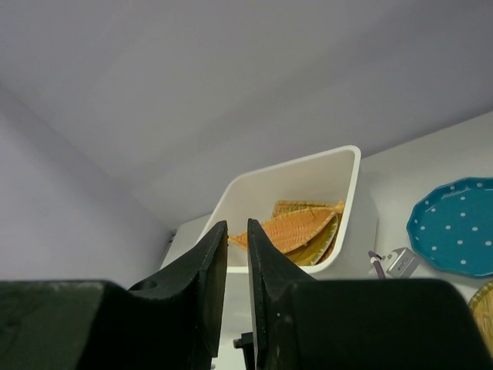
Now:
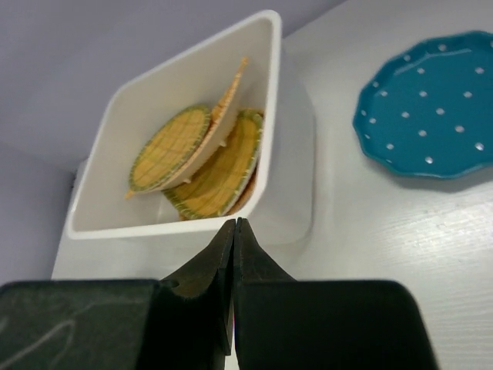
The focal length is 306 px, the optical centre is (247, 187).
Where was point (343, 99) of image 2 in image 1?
[401, 209]
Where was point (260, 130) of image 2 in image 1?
[337, 220]
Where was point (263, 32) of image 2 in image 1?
[346, 158]
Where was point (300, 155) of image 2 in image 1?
[364, 242]
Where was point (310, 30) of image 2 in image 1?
[381, 156]
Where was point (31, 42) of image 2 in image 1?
[186, 139]
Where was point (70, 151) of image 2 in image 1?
[178, 214]
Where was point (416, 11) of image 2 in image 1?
[463, 156]
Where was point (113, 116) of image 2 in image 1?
[229, 194]
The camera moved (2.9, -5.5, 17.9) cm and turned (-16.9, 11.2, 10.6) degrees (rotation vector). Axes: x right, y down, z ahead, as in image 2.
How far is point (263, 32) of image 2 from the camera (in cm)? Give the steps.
Match in image 1: (346, 158)
Lens distortion: small
Corrected for the turn = (346, 158) rotated by (16.9, -11.2, -10.6) degrees = (273, 52)
Shift in y = 52 - 32 = 20 px
Pixels from centre = 52 - 187 = -135 px
Depth = (focal length * move down - pixels from centre * move ahead) / shift = (306 * (-5.5) - (-135) * 17.9) / 20 = (-1683 - (-2416.5)) / 20 = 733.5 / 20 = 36.7 cm
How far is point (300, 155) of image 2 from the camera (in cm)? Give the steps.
Match in image 1: (364, 242)
Lens distortion: small
Corrected for the turn = (364, 242) rotated by (16.9, -11.2, -10.6) degrees = (299, 135)
Shift in y = 135 - 155 = -20 px
Pixels from centre = 135 - 187 = -52 px
Depth = (focal length * move down - pixels from centre * move ahead) / shift = (306 * (-5.5) - (-52) * 17.9) / (-20) = (-1683 - (-930.8)) / (-20) = -752.2 / (-20) = 37.6 cm
